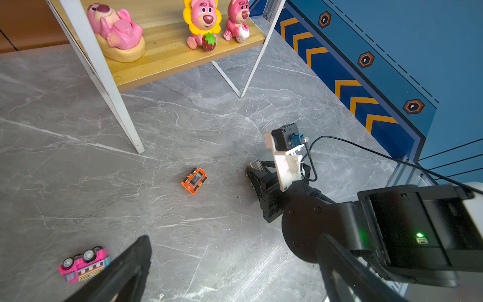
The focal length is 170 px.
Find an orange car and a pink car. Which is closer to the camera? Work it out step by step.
Orange car: pixel (193, 180), depth ≈ 31.1 cm
Pink car: pixel (79, 267), depth ≈ 22.3 cm
Comparison: 22.3 < 31.1
Closer to the camera: pink car
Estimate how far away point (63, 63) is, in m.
0.363
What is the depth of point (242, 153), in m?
0.399
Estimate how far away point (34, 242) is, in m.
0.240
